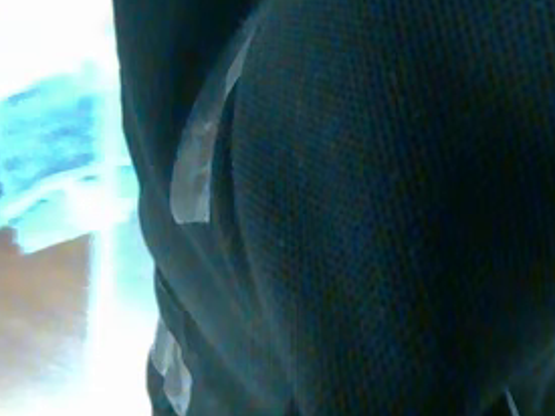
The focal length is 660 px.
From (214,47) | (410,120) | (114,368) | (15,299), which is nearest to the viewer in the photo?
(410,120)

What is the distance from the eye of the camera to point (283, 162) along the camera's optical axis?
0.256 feet

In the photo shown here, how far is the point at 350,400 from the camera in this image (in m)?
0.072

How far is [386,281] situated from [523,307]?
16 millimetres

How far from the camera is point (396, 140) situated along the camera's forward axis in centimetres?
7.0

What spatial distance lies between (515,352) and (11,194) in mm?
350

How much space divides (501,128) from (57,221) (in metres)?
0.346

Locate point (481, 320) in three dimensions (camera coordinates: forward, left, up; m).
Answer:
(0.071, -0.023, -0.012)

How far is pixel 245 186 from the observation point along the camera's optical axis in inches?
3.25

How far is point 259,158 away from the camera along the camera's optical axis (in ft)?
0.265

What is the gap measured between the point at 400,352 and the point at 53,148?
314mm

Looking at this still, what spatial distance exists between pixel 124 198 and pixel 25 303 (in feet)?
0.650

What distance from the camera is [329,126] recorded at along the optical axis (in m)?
0.074

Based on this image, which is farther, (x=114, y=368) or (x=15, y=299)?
(x=15, y=299)

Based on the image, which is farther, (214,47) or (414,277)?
(214,47)

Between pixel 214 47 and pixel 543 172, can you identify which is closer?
pixel 543 172

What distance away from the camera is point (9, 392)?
19.49 inches

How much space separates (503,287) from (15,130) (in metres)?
0.364

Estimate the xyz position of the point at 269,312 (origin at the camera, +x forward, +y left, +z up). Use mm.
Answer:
(81, 1, -12)

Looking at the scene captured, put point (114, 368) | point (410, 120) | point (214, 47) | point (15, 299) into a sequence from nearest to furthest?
point (410, 120)
point (214, 47)
point (114, 368)
point (15, 299)

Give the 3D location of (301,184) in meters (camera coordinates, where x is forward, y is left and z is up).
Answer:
(0.076, -0.003, 0.003)

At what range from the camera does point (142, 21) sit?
12.4 centimetres

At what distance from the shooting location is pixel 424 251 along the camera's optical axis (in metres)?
0.070
